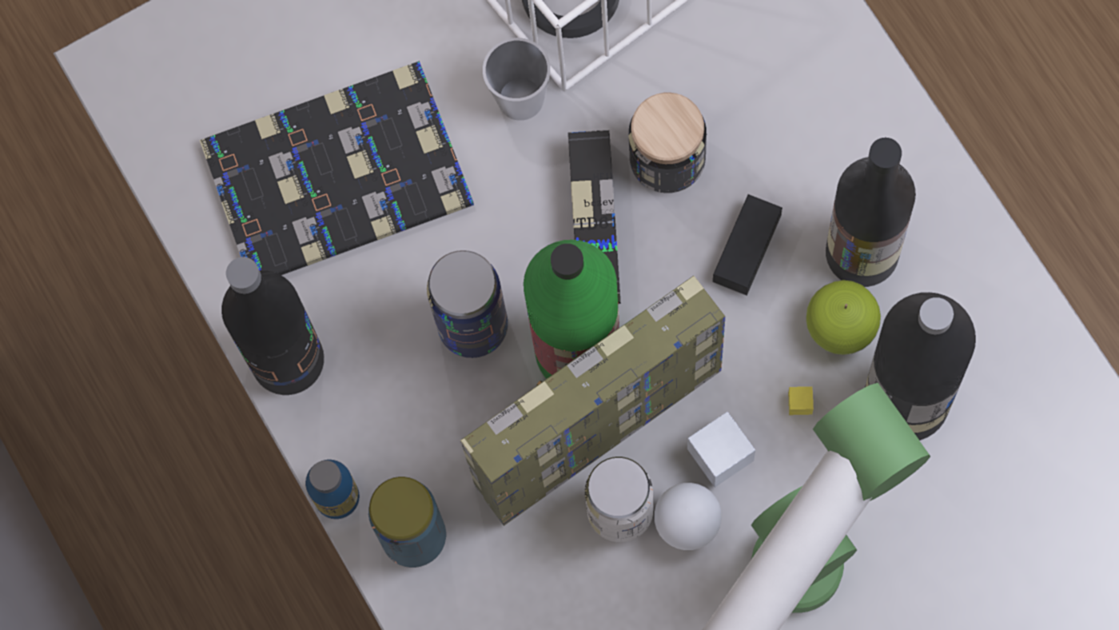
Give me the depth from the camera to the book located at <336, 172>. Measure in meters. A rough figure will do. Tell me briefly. About 2.7 m.
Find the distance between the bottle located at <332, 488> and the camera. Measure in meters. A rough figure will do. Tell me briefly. About 2.6 m from the camera.
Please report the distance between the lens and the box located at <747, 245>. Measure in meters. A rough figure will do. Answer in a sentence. I'd estimate 2.7 m.
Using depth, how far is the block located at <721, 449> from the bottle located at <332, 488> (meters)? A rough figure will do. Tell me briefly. Approximately 0.4 m.
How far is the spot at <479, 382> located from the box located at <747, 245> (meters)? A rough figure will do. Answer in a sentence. The distance is about 0.3 m.
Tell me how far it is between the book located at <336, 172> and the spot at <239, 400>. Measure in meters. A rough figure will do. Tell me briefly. ~0.8 m
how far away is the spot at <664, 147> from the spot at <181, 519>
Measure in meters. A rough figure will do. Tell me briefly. roughly 1.0 m
